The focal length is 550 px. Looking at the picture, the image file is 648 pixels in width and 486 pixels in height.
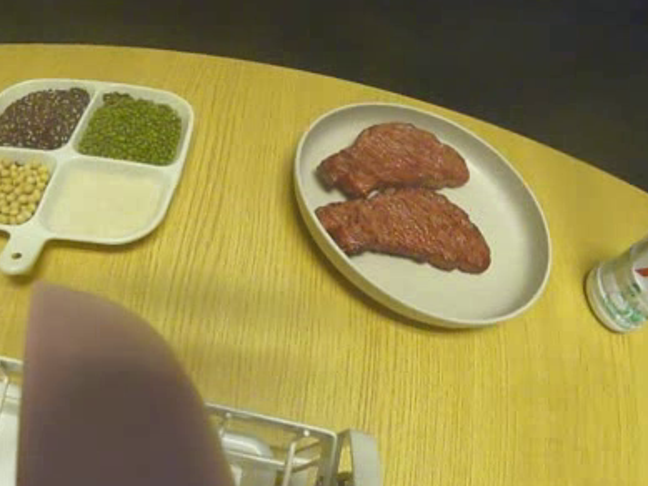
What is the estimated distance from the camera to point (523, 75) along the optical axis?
1.657 ft

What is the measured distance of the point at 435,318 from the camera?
33.7cm

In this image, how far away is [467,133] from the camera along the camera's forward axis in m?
0.443

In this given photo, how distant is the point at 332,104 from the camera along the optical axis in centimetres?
47.1

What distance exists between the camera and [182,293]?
32.2cm

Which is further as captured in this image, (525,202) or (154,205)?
(525,202)

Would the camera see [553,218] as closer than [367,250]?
No

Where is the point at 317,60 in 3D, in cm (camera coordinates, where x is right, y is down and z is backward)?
(0.4, -20.2, -49.9)

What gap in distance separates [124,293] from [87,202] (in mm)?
77

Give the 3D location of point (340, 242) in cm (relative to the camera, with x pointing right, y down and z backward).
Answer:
(1.1, -0.1, -35.1)

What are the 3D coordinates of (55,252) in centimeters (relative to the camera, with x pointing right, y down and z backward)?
(-16.4, -0.1, -31.3)

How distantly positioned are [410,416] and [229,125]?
276 millimetres

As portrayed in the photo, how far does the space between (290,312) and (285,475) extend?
0.116 metres

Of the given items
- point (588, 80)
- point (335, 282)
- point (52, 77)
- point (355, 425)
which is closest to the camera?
point (355, 425)

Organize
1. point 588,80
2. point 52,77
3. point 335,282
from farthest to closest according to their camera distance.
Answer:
point 588,80 → point 52,77 → point 335,282

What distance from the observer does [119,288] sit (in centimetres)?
31.2

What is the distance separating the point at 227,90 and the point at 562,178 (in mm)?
320

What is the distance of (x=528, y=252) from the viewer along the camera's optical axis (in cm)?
39.9

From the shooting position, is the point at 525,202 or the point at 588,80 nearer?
the point at 525,202

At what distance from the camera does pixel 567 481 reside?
0.326 meters

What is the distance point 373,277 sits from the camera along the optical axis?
0.357 m

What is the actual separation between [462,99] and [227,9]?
24.2cm

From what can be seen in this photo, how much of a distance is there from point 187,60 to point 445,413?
39.0 centimetres
